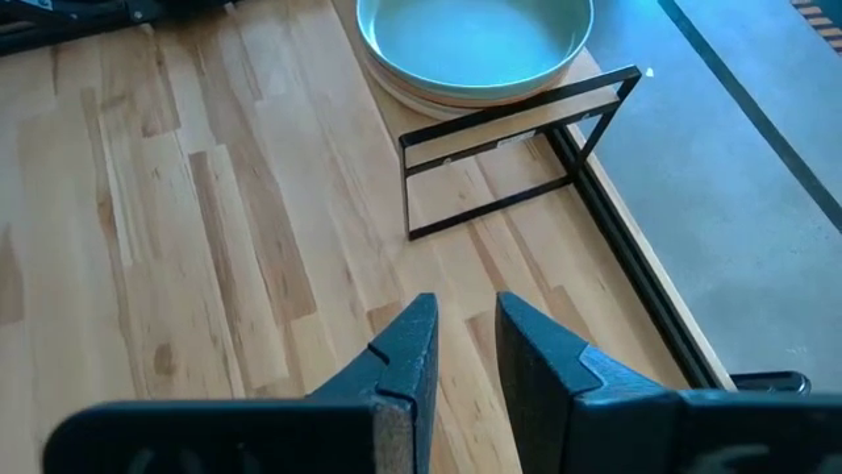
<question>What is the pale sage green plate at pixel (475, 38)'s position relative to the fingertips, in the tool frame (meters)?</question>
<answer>0.026 m to the right, then 0.085 m up, then 0.284 m forward</answer>
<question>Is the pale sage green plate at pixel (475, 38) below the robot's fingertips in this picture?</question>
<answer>no</answer>
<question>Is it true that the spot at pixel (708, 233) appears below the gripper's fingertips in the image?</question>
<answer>no</answer>
